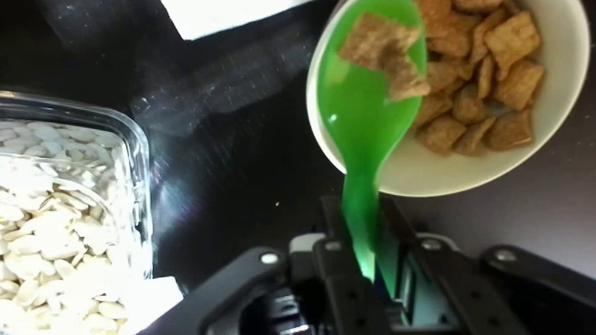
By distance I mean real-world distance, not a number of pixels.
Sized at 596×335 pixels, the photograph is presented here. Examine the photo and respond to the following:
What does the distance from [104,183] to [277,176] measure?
0.366ft

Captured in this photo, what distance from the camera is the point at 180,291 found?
1.222ft

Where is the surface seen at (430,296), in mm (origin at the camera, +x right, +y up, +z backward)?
(32, -32, -110)

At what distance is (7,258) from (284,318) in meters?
0.250

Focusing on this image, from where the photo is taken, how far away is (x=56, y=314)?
0.298m

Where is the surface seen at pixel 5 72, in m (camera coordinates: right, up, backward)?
(-0.171, 0.055, -0.255)

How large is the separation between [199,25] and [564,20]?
0.551 feet

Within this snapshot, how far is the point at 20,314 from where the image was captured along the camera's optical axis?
0.992 ft

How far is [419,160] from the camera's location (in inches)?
9.39

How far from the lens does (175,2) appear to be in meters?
0.229

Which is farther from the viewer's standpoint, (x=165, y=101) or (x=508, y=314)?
(x=165, y=101)

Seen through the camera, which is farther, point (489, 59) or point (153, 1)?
point (153, 1)

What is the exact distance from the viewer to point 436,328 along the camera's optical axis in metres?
0.097

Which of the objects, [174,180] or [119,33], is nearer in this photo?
[119,33]

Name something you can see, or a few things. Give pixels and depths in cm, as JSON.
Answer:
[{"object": "bowl", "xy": [435, 176], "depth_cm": 23.6}, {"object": "spoon", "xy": [368, 129], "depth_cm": 14.1}]

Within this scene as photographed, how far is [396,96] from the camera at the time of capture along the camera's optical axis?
13.7cm

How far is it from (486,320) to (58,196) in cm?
23.1

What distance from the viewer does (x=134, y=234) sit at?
0.307 meters
